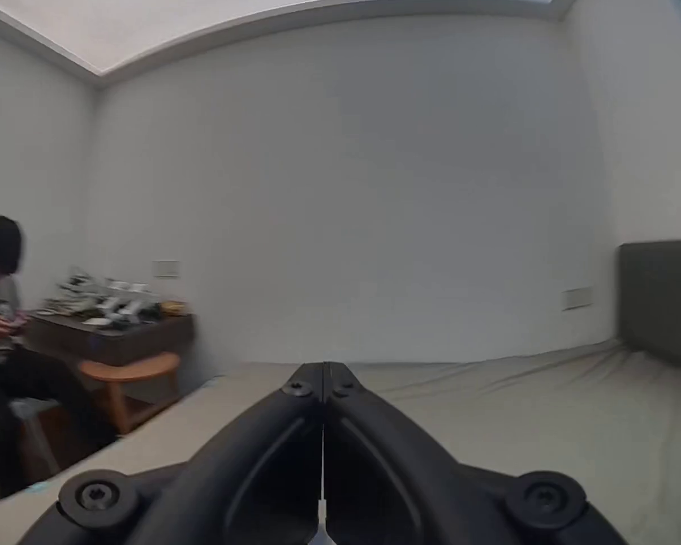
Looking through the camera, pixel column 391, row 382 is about 4 feet away.
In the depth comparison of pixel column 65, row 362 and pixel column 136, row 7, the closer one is pixel column 65, row 362.
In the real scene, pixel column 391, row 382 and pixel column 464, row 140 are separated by 4 feet, point to point.
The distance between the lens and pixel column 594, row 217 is 4 feet.
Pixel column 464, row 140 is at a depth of 5 feet.
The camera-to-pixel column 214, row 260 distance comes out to 5 feet.
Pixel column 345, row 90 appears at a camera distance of 5 feet.
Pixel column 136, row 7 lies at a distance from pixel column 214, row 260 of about 6 feet.
